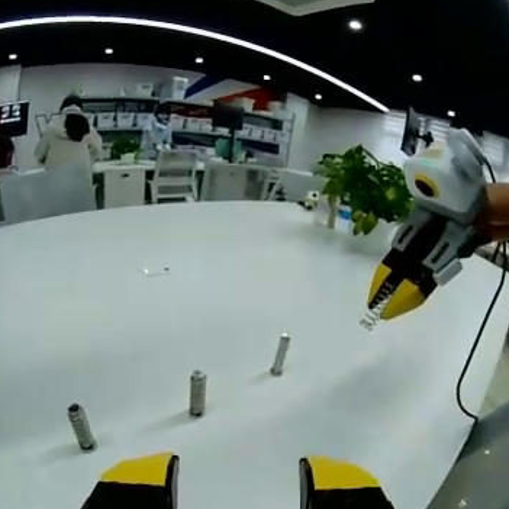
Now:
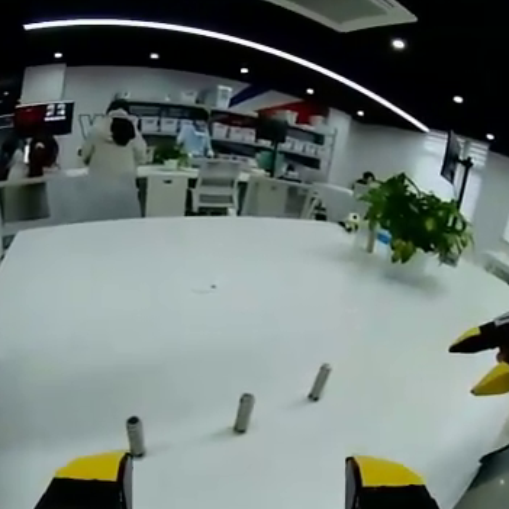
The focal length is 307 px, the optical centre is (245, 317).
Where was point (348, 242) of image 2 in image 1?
[308, 220]
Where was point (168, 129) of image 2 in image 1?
[125, 124]
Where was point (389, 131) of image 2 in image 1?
[348, 113]
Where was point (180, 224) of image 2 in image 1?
[135, 212]
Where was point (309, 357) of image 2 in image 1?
[268, 331]
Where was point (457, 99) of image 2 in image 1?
[416, 77]
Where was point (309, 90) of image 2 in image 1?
[266, 76]
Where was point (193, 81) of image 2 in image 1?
[149, 75]
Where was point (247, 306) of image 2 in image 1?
[202, 286]
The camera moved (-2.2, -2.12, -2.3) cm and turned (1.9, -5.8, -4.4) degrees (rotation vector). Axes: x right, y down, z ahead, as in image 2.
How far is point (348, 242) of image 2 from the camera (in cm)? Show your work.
Same point in image 1: (308, 220)
Lens distortion: too large to triangulate
Depth by eye ≈ 121.9 cm
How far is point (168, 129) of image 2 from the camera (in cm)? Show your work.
Same point in image 1: (125, 124)
Lens distortion: too large to triangulate
Depth by eye ≈ 463.5 cm
